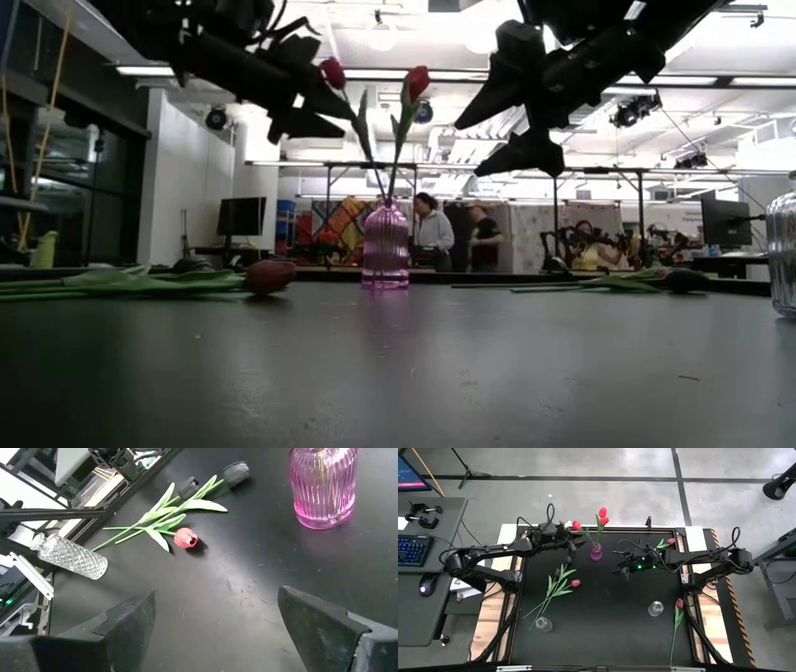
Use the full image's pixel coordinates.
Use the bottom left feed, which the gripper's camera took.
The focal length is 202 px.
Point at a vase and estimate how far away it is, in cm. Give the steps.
Pixel: (323, 485)
Endpoints: (292, 488), (353, 488)
Size in pixels = 353 - 292 = 61 px
Real size: about 6.2 cm
Depth = focal length * real size / size in pixels = 202 * 6.2 / 61 = 20.5 cm
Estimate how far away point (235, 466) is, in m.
0.33
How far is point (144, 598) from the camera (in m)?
0.09
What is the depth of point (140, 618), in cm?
8.0
